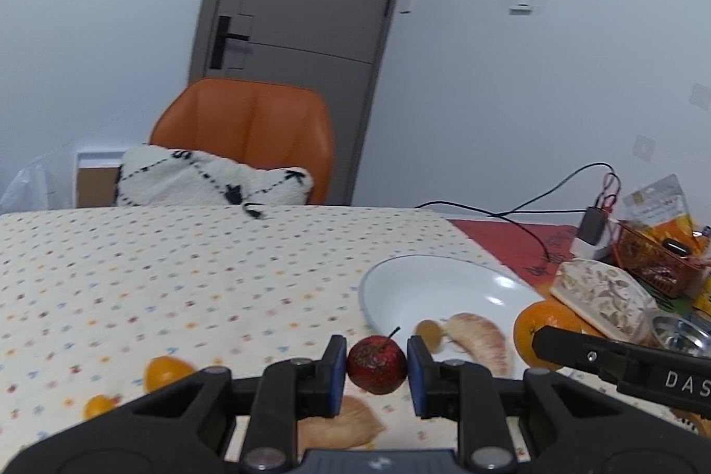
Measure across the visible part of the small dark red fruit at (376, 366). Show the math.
Real size ≈ 2.2 cm
Edges: (370, 336), (383, 394)
Apparent size = √((383 − 370)² + (394 − 336)²) = 59 px
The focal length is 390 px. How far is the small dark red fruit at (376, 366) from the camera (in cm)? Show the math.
Distance from the camera = focal length × real size ÷ apparent size = 390 × 2.2 ÷ 59 = 14.5 cm
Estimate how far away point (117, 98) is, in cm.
123.3
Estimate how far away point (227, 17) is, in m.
1.29
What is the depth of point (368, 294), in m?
0.33
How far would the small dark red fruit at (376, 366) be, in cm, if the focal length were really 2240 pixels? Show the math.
Distance from the camera = focal length × real size ÷ apparent size = 2240 × 2.2 ÷ 59 = 83.5 cm
